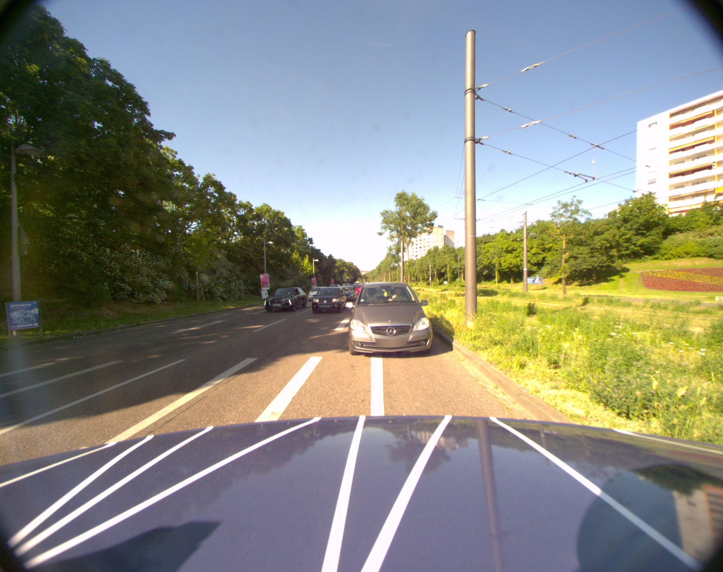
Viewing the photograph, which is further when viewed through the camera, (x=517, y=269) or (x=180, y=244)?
(x=517, y=269)

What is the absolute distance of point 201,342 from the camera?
7.97 meters

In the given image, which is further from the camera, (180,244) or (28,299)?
(180,244)

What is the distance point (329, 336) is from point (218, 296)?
17.0m

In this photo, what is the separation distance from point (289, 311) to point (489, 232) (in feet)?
190

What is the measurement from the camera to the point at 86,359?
6.44 m

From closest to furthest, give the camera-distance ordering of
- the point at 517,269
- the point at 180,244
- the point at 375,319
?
1. the point at 375,319
2. the point at 180,244
3. the point at 517,269

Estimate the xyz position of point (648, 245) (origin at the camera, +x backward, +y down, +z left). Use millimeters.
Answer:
(-34888, -5931, -39267)

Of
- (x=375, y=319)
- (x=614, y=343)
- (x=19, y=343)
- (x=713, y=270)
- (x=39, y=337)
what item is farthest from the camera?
(x=713, y=270)

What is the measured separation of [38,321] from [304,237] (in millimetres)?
49056

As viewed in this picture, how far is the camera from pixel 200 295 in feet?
66.1

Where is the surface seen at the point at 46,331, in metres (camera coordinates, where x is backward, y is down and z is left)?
(-9.51, 1.61, 11.84)

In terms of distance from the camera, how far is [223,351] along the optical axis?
6.76 metres

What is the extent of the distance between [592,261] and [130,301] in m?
46.8

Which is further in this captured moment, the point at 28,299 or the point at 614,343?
the point at 28,299

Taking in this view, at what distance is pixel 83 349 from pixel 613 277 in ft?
168

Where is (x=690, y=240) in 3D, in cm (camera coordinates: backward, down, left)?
(-3357, -634, -4330)

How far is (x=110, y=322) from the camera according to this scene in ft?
38.9

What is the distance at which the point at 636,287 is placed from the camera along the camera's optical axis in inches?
1196

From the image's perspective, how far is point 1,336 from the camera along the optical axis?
27.8 feet

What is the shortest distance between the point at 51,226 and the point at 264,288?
54.2ft

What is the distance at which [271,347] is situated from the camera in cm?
713

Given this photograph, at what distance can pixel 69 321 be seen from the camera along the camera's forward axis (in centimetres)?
1105
